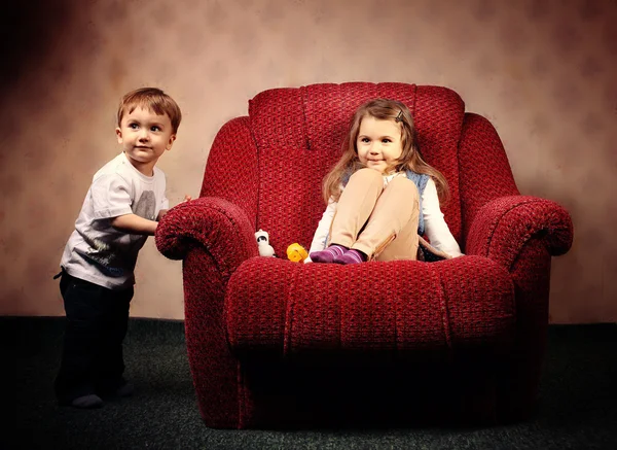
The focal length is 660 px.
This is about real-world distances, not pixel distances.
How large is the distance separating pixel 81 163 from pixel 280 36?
1.04m

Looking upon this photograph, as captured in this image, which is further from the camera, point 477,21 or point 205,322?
point 477,21

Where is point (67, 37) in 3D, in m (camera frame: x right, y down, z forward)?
(-1.07, -0.83, 2.91)

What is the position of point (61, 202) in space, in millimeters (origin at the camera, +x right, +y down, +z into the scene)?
(-1110, -102, 2951)

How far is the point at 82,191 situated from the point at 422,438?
76.4 inches

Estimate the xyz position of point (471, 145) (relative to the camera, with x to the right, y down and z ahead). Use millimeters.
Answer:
(581, -282, 2344)

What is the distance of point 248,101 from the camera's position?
269 centimetres

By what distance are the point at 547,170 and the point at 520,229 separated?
51.2 inches

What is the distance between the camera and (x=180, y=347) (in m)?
2.69

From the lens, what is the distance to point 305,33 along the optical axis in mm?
2844

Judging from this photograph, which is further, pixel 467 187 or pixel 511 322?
pixel 467 187

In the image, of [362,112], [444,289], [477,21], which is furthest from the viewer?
[477,21]

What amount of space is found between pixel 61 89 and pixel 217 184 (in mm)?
1165

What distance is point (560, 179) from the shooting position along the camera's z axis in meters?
2.88

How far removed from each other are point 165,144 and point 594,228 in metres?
1.92

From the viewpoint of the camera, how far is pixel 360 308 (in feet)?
5.11

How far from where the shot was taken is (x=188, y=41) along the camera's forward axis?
2.87 metres

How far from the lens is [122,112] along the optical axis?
2033mm

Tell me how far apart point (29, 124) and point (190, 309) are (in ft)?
5.49

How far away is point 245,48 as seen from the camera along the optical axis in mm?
2859

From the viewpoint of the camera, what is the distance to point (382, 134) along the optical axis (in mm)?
2207

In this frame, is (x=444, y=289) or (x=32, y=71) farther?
(x=32, y=71)

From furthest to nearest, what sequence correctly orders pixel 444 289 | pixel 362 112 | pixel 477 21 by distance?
pixel 477 21 > pixel 362 112 > pixel 444 289
